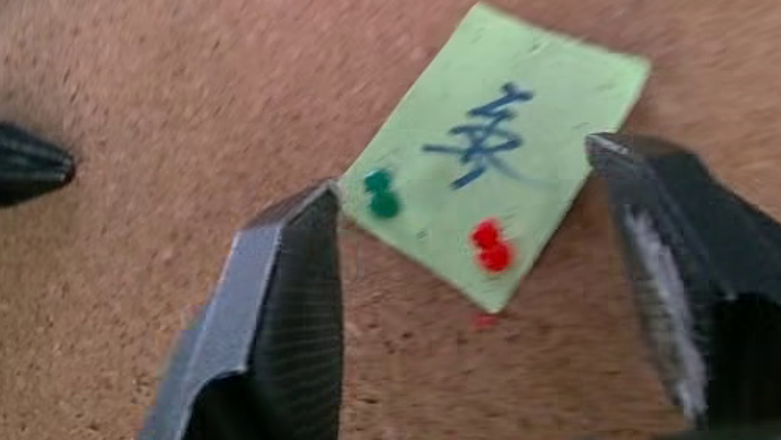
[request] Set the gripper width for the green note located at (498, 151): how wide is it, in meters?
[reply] I'd estimate 0.053 m.
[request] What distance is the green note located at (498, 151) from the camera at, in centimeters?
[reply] Its depth is about 15.7 cm.
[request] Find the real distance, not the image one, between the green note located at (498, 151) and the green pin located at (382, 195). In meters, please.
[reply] Roughly 0.031 m.
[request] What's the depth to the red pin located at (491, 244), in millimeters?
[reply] The red pin located at (491, 244) sits about 144 mm away.
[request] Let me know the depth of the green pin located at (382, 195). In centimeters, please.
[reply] I'd estimate 15.5 cm.
